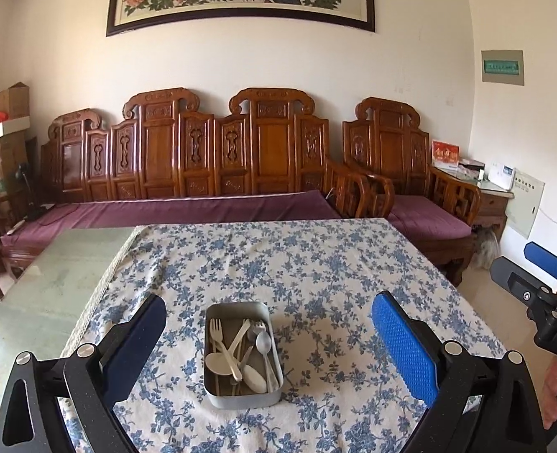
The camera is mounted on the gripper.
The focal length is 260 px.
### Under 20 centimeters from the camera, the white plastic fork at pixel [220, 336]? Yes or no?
No.

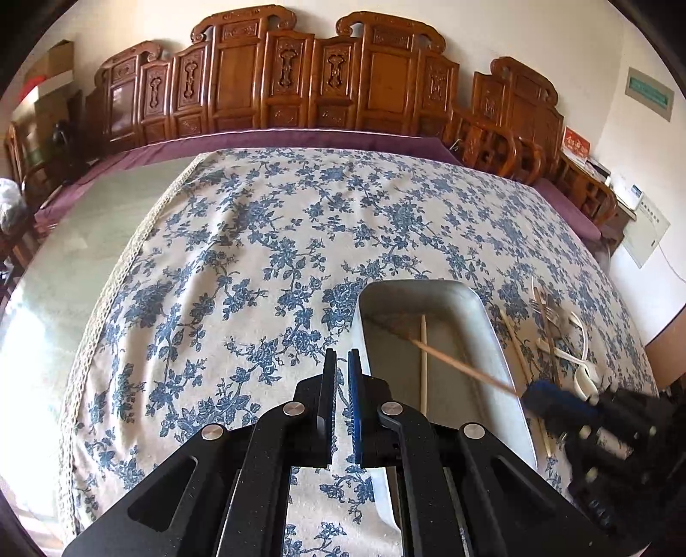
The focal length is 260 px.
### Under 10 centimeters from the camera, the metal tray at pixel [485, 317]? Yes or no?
No.

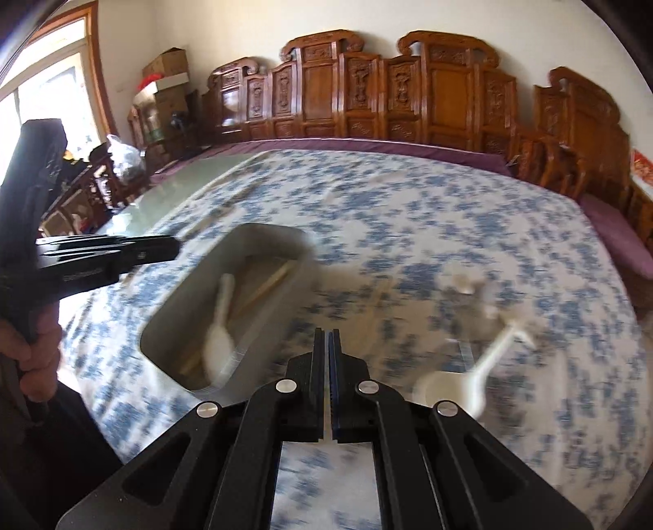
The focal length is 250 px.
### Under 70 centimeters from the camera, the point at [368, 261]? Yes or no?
Yes.

